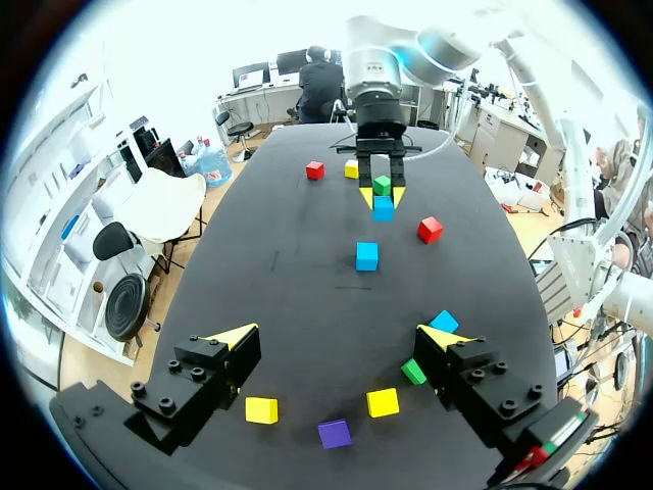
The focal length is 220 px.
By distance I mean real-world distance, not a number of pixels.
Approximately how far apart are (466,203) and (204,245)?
56.9cm

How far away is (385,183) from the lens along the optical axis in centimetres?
41.4

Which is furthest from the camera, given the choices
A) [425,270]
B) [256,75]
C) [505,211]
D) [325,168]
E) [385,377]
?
[256,75]

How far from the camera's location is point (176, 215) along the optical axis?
106.2 centimetres

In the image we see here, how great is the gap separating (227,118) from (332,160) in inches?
85.95

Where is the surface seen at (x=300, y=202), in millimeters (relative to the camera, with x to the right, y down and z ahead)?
(-74, -96, 430)

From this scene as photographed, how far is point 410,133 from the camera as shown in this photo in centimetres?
65.3

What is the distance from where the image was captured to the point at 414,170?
49.4 centimetres

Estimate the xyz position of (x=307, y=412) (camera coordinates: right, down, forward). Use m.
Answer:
(-0.035, 0.196, 0.202)

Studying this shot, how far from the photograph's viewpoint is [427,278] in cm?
31.1

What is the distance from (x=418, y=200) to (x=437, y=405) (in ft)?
1.246

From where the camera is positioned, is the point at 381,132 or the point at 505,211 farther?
the point at 505,211

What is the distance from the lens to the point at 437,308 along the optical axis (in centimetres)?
27.9

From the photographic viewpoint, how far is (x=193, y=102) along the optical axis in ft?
5.325

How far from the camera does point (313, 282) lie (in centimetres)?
31.7

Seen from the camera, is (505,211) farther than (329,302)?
Yes

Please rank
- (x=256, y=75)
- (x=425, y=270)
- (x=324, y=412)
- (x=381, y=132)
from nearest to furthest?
(x=324, y=412), (x=381, y=132), (x=425, y=270), (x=256, y=75)

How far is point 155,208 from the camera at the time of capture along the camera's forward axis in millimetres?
1000

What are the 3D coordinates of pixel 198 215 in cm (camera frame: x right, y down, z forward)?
(-102.2, -25.0, 134.2)

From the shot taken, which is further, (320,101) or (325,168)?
(320,101)

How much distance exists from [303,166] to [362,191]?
0.854ft

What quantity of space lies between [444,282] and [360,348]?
166 millimetres

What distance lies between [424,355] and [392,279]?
0.747 feet
